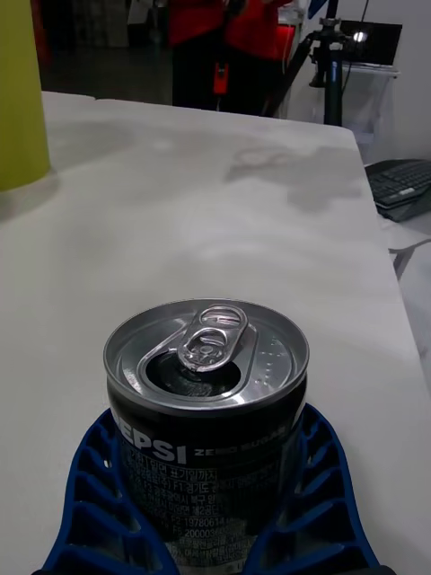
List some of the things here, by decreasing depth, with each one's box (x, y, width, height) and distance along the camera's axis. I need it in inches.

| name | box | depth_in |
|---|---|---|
| black monitor | [340, 20, 62, 46] | 74.5 |
| black tripod | [262, 0, 87, 126] | 43.3 |
| black keyboard | [366, 160, 65, 61] | 34.0 |
| yellow-green cylinder | [0, 0, 49, 191] | 16.4 |

